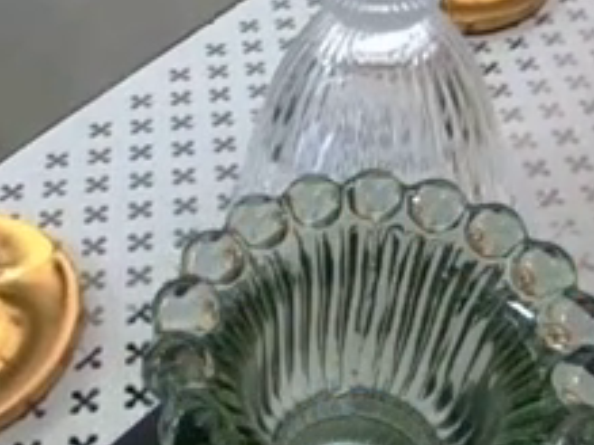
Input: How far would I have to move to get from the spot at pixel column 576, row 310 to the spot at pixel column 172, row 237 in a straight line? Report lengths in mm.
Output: 151 millimeters
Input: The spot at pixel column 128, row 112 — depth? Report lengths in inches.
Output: 10 inches
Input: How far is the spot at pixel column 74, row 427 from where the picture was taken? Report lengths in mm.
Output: 177 millimeters
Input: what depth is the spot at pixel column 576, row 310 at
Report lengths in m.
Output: 0.07 meters
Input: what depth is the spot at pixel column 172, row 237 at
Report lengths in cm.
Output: 21 centimeters
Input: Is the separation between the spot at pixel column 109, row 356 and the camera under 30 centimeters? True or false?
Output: True
